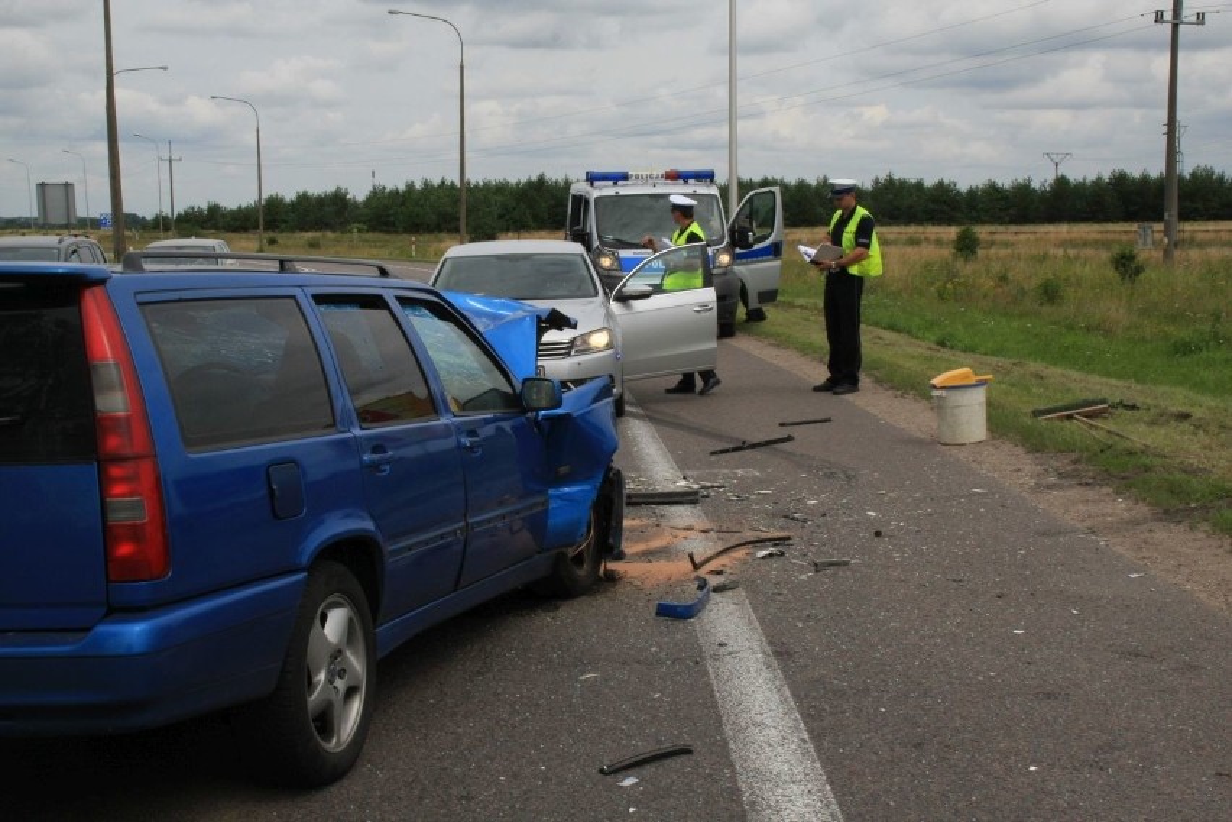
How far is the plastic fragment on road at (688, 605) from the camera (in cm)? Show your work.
Endpoints: (655, 615), (709, 582)
Real size ≈ 28.7 cm
Apparent size = √((709 − 655)² + (615 − 582)²) = 63 px
Focal length ≈ 1450 px
Distance = focal length × real size ÷ apparent size = 1450 × 28.7 ÷ 63 = 660.6 cm
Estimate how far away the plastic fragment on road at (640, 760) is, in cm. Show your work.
Endpoints: (597, 772), (691, 747)
Real size ≈ 31.8 cm
Apparent size = √((691 − 597)² + (772 − 747)²) = 97 px
Distance = focal length × real size ÷ apparent size = 1450 × 31.8 ÷ 97 = 475.4 cm
